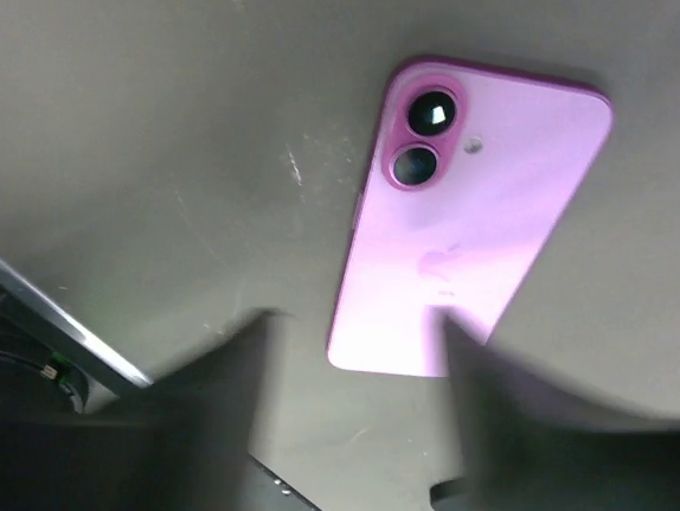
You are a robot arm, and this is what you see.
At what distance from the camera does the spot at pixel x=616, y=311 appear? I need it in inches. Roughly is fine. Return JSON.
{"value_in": 8}
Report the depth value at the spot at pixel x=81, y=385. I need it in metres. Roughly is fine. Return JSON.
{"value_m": 0.22}
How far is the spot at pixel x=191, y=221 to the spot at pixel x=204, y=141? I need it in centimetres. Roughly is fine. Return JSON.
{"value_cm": 3}
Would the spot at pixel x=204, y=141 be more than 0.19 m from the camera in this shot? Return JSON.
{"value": false}
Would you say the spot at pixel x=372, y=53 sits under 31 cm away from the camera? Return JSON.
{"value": true}
